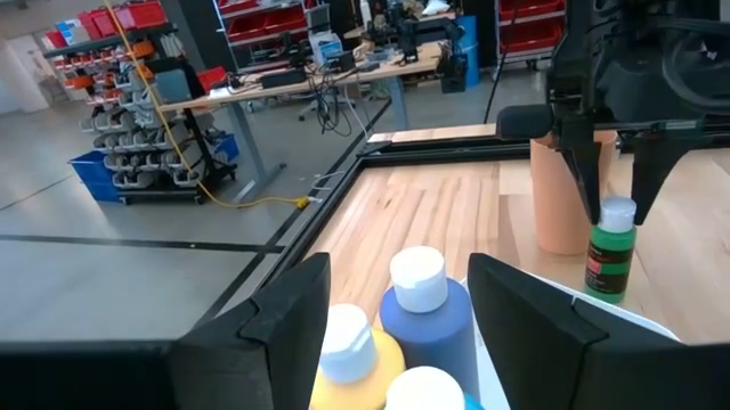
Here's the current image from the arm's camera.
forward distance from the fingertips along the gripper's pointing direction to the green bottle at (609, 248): 18.3 centimetres
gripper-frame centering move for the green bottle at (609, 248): 19.3 centimetres to the right / 8.2 centimetres down
